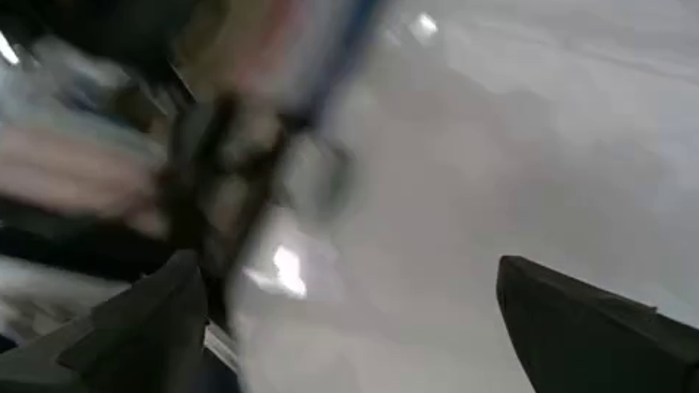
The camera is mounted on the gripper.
Pixel (x=543, y=53) is how far from the camera? Round it. -> 0.31 meters
How far is pixel (x=195, y=319) from pixel (x=543, y=53)? Round it. -> 0.29 meters
Between pixel (x=563, y=329) and pixel (x=356, y=272), what's the distance? Round it. -> 0.33 meters
Which one is closer up, pixel (x=663, y=60) or pixel (x=356, y=272)? -> Pixel (x=663, y=60)
Could you work out the distance between pixel (x=663, y=60) and pixel (x=47, y=235)? Round it. -> 0.57 meters
